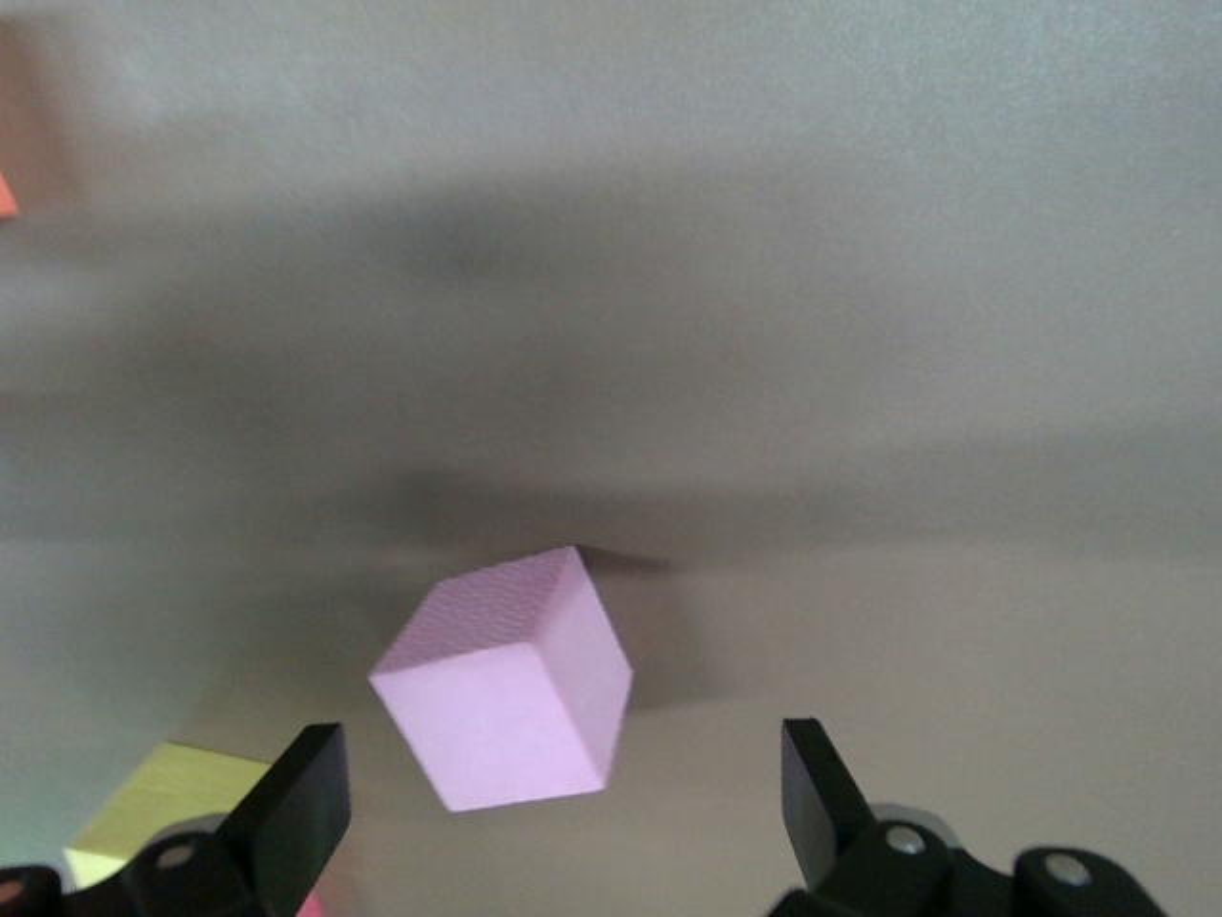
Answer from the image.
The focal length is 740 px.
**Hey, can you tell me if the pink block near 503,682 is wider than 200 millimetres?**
nope

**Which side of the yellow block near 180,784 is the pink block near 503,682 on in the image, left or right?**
right

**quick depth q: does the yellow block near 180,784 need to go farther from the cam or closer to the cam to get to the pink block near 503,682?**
closer

